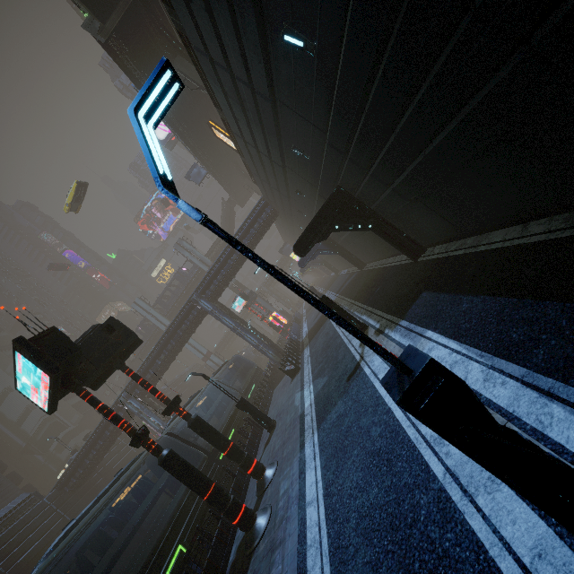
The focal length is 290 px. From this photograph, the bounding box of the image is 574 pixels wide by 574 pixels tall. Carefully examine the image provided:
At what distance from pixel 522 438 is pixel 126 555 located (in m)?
22.7

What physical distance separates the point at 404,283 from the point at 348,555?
9658 mm

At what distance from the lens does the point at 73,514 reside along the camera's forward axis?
30.8 m

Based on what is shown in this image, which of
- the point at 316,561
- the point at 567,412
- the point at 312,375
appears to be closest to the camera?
the point at 567,412

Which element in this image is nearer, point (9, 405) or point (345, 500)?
point (345, 500)

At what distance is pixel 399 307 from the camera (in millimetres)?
11180

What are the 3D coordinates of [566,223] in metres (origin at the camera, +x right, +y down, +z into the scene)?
(5.73, -1.30, 5.89)

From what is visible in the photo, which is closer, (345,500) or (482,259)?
(345,500)

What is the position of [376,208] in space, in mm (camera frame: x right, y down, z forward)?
(3899, -3429, 12539)

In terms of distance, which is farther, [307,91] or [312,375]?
[312,375]

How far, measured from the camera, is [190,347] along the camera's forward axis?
5469 centimetres

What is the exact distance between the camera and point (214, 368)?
54.5 metres

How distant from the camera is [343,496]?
6496mm

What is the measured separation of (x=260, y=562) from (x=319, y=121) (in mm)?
13351

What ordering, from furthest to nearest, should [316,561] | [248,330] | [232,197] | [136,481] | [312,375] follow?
[232,197]
[248,330]
[312,375]
[136,481]
[316,561]

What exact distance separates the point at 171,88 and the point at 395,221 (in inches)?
479

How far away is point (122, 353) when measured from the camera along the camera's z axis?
12.2m

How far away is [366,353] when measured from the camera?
36.3 ft

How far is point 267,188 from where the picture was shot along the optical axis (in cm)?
2402

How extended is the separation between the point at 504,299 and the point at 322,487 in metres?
6.39

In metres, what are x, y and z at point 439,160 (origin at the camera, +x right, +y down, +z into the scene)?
(3.80, -3.16, 7.14)

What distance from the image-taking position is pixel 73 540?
1148 inches

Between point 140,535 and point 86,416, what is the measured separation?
6105cm
